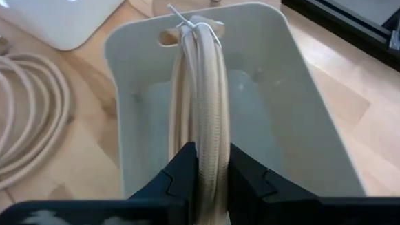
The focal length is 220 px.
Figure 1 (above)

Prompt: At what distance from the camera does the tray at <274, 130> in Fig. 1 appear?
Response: 210 millimetres

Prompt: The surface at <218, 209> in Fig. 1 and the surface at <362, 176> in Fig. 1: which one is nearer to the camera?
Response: the surface at <218, 209> in Fig. 1

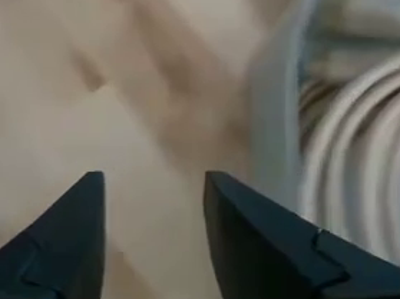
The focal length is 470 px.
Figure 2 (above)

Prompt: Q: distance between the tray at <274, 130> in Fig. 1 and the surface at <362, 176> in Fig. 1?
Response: 85 millimetres

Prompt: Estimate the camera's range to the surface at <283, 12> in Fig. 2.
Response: 267 millimetres

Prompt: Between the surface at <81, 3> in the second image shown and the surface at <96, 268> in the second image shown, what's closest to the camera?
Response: the surface at <96, 268> in the second image shown

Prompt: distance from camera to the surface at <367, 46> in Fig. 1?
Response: 251 millimetres

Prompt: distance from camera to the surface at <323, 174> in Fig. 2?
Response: 188 millimetres

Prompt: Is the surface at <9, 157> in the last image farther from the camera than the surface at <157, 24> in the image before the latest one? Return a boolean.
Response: true

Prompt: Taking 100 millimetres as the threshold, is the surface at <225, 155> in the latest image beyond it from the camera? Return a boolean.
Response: true

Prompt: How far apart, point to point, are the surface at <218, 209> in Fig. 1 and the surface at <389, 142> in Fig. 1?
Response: 212 millimetres

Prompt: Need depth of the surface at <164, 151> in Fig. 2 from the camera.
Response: 235 millimetres

